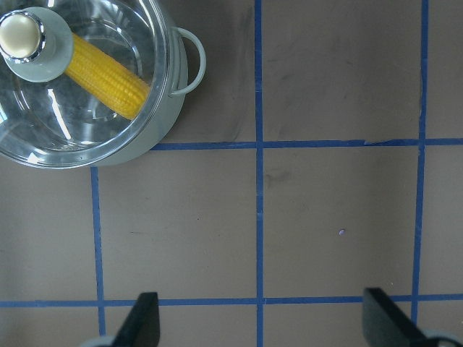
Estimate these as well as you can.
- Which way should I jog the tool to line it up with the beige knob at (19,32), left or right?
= left
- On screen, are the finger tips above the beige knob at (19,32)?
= no
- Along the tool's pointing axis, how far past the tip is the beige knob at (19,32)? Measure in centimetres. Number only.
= 14.0
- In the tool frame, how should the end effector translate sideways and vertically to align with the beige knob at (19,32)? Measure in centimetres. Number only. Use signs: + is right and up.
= (-19.5, 16.7)
